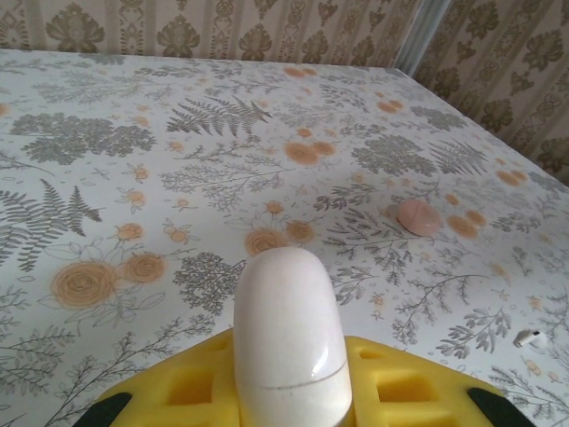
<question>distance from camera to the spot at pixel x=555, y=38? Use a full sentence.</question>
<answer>The photo places the spot at pixel x=555, y=38 at a depth of 0.646 m.</answer>
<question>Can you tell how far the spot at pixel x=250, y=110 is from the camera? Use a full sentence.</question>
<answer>The photo places the spot at pixel x=250, y=110 at a depth of 0.513 m.</answer>
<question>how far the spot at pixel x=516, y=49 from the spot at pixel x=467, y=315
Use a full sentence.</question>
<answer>The real-world distance between the spot at pixel x=516, y=49 and the spot at pixel x=467, y=315 is approximately 0.622 m.</answer>
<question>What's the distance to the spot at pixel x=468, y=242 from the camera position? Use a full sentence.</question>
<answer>Relative to the camera, the spot at pixel x=468, y=242 sits at a depth of 0.421 m.</answer>
